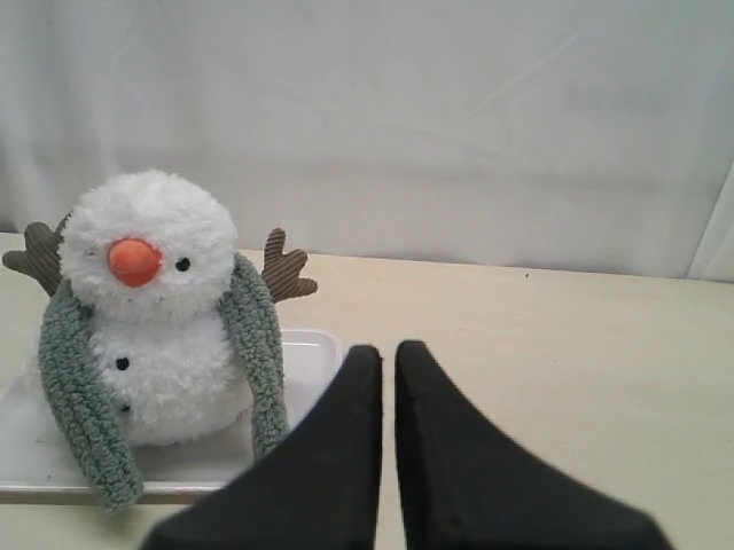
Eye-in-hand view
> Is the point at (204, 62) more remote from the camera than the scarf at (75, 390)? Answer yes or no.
Yes.
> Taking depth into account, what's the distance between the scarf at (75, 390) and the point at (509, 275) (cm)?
51.4
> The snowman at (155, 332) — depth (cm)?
36.0
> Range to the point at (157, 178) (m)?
0.366
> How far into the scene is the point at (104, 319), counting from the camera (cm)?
36.0
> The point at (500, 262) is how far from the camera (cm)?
73.1
